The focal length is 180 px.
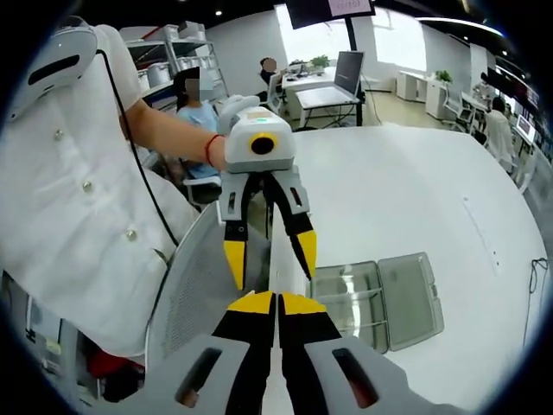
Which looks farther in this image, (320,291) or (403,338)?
(320,291)

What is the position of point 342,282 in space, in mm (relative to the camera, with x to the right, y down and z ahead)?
(117, 127, 297)

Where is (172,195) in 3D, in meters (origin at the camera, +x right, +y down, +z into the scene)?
(-0.177, -0.026, 0.272)

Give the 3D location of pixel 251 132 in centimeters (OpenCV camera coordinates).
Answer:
(-2.3, -7.2, 15.5)

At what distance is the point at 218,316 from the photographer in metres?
0.249

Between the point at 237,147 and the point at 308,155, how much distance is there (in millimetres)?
465

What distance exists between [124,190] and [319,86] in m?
2.127

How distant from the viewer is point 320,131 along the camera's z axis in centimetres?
69.9

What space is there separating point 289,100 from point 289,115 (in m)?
0.304

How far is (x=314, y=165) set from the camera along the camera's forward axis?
546 millimetres

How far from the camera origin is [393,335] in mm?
189

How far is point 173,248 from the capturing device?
0.776 ft

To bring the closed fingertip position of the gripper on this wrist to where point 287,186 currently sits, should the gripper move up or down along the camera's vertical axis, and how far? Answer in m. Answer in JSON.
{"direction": "up", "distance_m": 0.090}

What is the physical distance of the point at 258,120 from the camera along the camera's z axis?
6.18 inches

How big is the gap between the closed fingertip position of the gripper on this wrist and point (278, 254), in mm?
244

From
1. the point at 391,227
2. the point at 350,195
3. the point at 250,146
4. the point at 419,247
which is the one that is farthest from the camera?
the point at 350,195

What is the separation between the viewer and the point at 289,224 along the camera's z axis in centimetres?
18.8

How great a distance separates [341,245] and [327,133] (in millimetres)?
511

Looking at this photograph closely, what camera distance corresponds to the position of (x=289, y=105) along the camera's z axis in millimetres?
2644

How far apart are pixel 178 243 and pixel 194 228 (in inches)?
1.41

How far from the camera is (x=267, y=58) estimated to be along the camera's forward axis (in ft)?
8.146

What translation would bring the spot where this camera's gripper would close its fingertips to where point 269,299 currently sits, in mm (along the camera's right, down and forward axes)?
(-9, -11, -29)

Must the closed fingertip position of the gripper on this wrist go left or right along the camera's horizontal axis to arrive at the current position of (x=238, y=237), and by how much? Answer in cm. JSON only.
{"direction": "left", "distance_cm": 4.3}

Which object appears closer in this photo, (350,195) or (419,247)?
(419,247)

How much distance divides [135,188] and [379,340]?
0.422 m

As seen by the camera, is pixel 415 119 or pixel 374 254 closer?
pixel 374 254

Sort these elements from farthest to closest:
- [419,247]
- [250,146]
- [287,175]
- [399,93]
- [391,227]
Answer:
[399,93] > [391,227] > [419,247] > [287,175] > [250,146]
